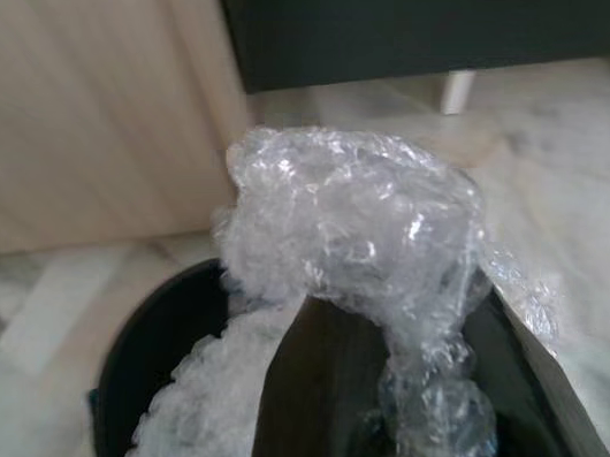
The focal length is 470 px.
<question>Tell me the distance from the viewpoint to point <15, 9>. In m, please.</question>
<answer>0.369 metres</answer>
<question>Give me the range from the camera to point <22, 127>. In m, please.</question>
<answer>0.493 metres</answer>
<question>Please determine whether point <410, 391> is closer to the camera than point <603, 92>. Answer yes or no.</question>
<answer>Yes</answer>
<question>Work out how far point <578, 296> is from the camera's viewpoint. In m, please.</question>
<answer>0.769 metres</answer>
